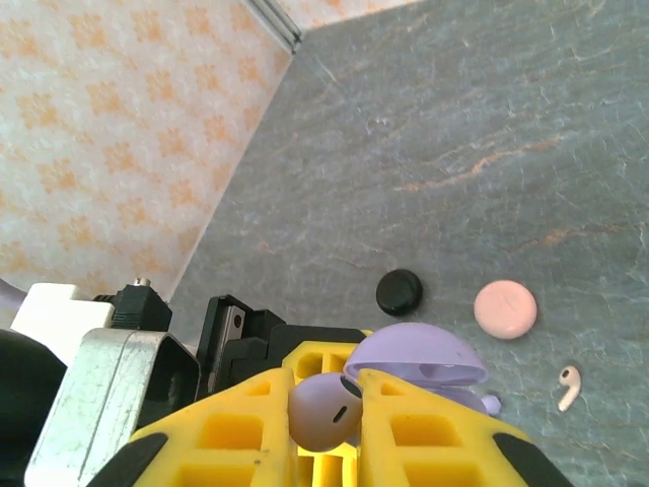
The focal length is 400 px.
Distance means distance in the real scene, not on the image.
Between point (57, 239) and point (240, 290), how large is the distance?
31.4 cm

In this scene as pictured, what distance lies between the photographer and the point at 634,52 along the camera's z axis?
1.205ft

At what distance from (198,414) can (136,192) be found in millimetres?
707

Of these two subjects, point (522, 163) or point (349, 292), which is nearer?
point (522, 163)

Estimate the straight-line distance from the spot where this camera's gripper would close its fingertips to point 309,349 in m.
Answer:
0.06

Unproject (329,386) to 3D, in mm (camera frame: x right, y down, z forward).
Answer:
(0, 29, 79)

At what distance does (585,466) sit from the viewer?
0.890 ft

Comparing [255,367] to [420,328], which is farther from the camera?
[255,367]

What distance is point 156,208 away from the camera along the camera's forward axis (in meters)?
0.72

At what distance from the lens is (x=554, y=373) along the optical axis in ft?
1.00

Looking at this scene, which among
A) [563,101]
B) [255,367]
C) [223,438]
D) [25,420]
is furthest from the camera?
[563,101]

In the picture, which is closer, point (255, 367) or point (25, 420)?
point (25, 420)

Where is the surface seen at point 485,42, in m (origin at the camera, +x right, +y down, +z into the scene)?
(0.193, -0.244, 0.484)

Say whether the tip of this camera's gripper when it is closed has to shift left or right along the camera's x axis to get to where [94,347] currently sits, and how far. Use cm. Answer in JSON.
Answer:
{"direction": "left", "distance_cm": 6.3}

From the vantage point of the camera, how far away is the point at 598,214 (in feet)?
1.08

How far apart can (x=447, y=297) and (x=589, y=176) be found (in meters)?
0.17

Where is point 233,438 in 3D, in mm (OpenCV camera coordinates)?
(-18, 37, 73)

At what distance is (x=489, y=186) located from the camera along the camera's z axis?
0.40 metres

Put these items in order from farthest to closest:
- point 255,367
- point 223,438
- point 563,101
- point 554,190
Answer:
point 563,101 → point 554,190 → point 255,367 → point 223,438

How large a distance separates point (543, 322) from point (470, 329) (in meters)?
0.06

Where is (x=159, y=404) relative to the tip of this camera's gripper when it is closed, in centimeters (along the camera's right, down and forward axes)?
(-4.7, 1.0, 1.6)

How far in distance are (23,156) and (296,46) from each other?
542mm

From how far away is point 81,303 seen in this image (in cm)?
12.4

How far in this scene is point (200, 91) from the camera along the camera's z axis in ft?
2.43

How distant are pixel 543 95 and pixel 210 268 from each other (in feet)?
1.70

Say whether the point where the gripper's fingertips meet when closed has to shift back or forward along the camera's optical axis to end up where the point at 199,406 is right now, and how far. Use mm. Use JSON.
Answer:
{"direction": "back", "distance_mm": 21}

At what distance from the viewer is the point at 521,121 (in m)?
0.41
